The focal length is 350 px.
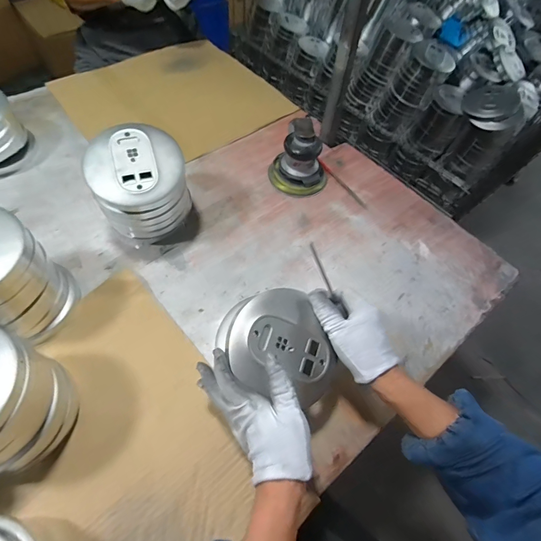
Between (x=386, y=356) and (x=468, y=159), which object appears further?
(x=468, y=159)

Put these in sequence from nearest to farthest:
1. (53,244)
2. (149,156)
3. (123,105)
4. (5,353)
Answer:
1. (5,353)
2. (149,156)
3. (53,244)
4. (123,105)

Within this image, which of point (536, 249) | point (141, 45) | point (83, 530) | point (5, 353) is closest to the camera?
point (5, 353)

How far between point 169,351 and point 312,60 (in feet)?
4.079

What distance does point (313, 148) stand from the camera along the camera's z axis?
63.5 centimetres

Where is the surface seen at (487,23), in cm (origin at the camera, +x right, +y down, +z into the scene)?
(64.9, -74.0, 104.4)

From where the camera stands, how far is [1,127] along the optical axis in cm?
61.4

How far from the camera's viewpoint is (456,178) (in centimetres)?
104.6

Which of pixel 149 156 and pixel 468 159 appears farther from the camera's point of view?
pixel 468 159

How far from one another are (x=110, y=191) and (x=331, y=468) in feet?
1.496

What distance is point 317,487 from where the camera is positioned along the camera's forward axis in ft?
1.370

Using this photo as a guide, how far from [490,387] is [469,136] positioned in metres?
0.837

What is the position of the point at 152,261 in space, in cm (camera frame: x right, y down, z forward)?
(-19.3, -1.4, 56.9)

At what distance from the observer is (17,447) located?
0.372 m

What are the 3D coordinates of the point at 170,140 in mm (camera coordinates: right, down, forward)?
(-144, -189, 506)

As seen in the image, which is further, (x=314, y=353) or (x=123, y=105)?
(x=123, y=105)

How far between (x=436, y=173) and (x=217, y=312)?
933mm

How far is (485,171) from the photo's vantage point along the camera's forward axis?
1.019 meters

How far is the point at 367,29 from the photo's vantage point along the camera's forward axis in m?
1.221

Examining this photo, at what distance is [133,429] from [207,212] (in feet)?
1.207

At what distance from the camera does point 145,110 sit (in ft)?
2.476

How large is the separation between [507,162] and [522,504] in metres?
1.363

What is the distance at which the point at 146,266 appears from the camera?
22.15 inches
